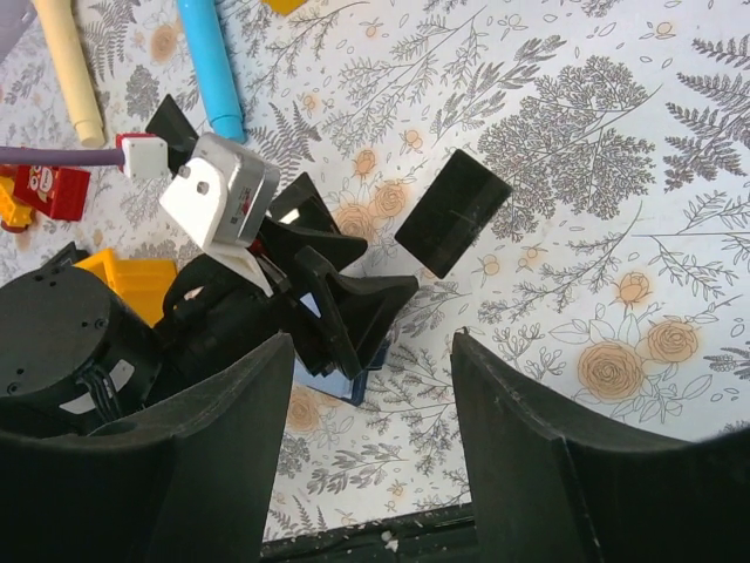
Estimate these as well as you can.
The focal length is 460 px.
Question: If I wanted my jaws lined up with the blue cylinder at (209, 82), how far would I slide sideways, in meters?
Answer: Roughly 0.152 m to the left for the blue cylinder at (209, 82).

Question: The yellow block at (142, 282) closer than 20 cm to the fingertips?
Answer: no

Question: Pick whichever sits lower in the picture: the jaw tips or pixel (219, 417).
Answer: Pixel (219, 417) is lower in the picture.

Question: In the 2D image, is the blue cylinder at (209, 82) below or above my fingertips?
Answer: The blue cylinder at (209, 82) appears above the fingertips in the 2D image.

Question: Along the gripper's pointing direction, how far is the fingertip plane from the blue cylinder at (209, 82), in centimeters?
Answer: 33.1 cm more.

